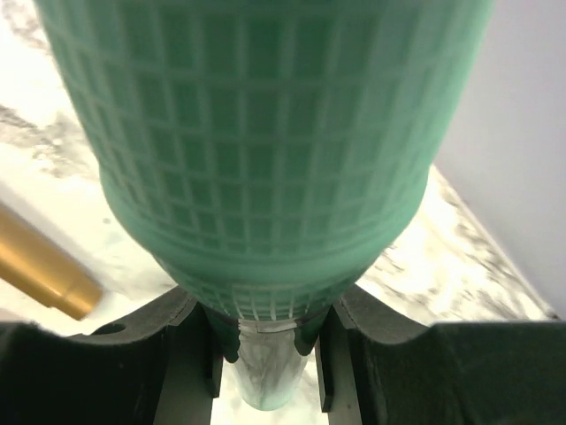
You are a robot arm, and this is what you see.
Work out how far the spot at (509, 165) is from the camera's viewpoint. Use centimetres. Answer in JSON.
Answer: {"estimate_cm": 33.3}
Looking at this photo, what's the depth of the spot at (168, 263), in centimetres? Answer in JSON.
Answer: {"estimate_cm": 6.4}
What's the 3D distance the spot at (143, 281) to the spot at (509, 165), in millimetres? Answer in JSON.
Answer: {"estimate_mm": 348}
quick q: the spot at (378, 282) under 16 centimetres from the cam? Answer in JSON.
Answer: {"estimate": false}
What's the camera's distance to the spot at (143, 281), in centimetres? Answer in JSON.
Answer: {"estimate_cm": 27.0}
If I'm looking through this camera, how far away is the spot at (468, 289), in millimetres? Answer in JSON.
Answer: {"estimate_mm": 417}
